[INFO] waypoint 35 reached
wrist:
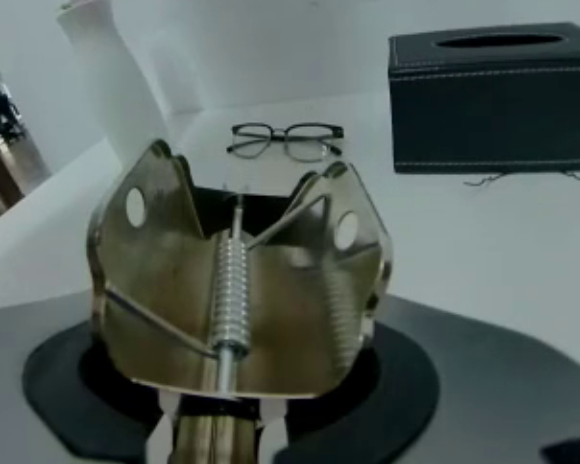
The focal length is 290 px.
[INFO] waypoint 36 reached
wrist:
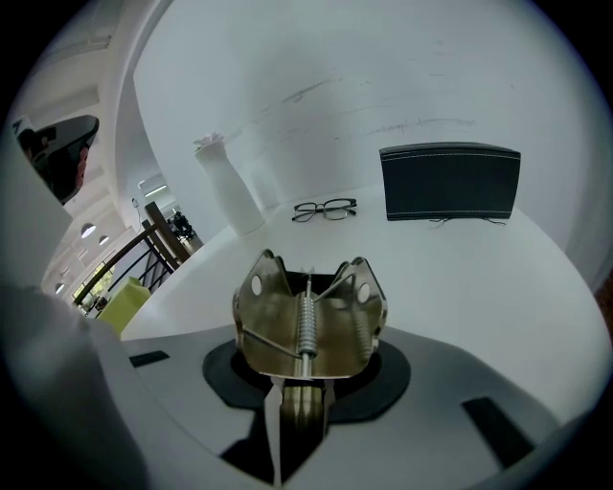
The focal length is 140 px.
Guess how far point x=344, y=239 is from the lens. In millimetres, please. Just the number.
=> 200
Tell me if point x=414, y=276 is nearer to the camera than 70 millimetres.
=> No.
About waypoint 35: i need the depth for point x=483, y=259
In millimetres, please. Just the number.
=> 180
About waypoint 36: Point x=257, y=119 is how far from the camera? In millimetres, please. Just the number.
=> 335
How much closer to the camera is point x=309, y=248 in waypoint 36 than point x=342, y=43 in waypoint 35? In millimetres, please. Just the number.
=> 126
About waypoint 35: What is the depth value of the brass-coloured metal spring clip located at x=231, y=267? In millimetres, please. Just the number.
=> 111
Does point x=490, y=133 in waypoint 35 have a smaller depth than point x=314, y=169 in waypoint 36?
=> Yes.
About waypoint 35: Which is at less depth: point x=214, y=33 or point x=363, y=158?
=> point x=363, y=158
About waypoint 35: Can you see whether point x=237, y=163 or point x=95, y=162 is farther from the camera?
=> point x=95, y=162
